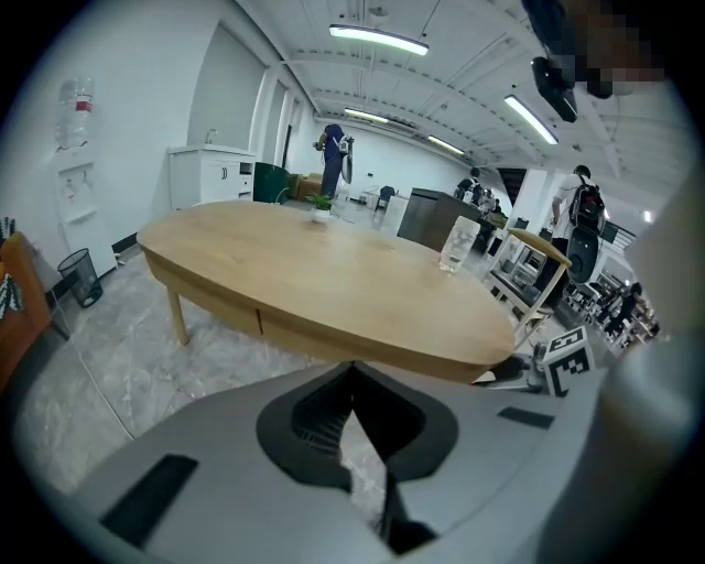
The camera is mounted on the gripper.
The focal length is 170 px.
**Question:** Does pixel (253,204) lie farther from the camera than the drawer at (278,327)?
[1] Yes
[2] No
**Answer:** 1

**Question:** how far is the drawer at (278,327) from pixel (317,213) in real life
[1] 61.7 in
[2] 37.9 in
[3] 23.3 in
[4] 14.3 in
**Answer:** 4

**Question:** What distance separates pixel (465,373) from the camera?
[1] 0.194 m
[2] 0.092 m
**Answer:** 1

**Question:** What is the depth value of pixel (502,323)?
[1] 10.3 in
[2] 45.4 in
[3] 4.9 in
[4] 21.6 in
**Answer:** 1

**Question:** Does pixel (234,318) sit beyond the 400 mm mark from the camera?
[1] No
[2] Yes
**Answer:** 1

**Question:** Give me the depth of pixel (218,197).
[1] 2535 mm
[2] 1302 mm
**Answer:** 2

